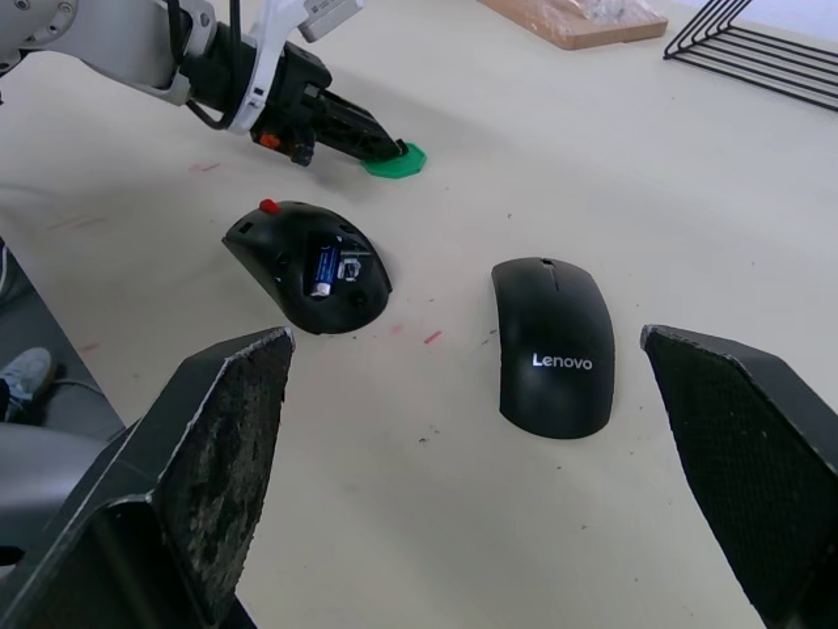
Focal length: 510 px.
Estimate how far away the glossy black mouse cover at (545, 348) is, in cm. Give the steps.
True size ≈ 5.3 cm
Edge pixels: (502, 351), (613, 344)
Size in pixels = √((613 - 502)² + (351 - 344)²) = 111 px
Distance from the camera = focal length · true size / size in pixels = 510 · 5.3 / 111 = 24.4 cm
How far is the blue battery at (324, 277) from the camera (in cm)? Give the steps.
True size ≈ 2.7 cm
Edge pixels: (320, 297), (331, 247)
Size in pixels = √((331 - 320)² + (297 - 247)²) = 51 px
Distance from the camera = focal length · true size / size in pixels = 510 · 2.7 / 51 = 27.0 cm
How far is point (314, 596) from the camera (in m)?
0.182
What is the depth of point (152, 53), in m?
0.267
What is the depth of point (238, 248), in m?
0.274
